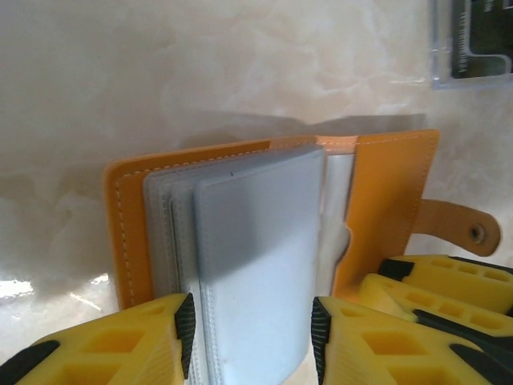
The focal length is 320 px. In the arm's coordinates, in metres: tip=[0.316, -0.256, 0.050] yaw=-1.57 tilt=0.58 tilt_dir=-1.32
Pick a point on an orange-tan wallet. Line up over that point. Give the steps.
Orange-tan wallet: pixel (387, 208)
Where the gripper would land: (235, 291)
Error right in the picture ≈ 0.093 m
Error up in the picture ≈ 0.006 m
Picture right, in the arm's axes = (cos(yaw), sin(yaw)) = (cos(-1.57), sin(-1.57)) = (0.001, -1.000)
Picture up, in the arm's axes = (-sin(yaw), cos(yaw)) = (1.000, 0.001)
Move = error right × picture right + error up × picture up = 0.093 × (0.001, -1.000) + 0.006 × (1.000, 0.001) = (0.006, -0.093) m
Goal = tip + move = (0.316, -0.256) + (0.006, -0.093) = (0.322, -0.349) m
Length of the move = √(0.006² + (-0.093)²) = 0.093 m
Already lined up (within 0.02 m)? 0.093 ≥ 0.02, so no
